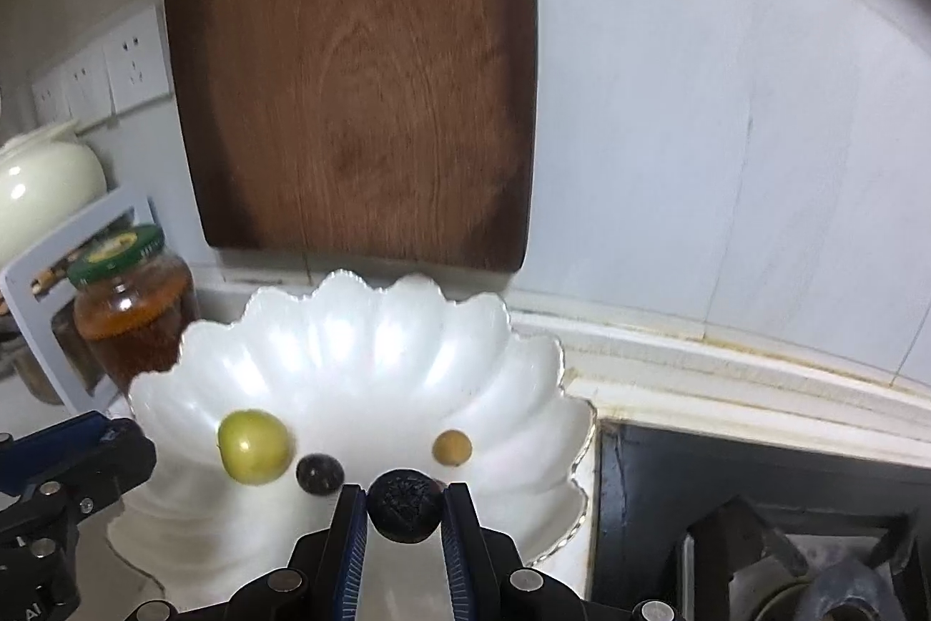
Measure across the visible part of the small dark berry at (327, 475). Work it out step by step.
Actual size: about 2.8 cm
Opposite edges: (296, 475), (344, 475)
Apparent size = 344 - 296 = 48 px
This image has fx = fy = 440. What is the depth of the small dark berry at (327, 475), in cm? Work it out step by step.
Distance = focal length * actual size / apparent size = 440 * 2.8 / 48 = 25.7 cm
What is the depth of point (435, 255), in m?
0.293
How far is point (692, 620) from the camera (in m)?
0.166
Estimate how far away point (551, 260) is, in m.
0.304
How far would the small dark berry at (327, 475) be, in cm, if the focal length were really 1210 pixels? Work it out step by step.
Distance = focal length * actual size / apparent size = 1210 * 2.8 / 48 = 70.6 cm
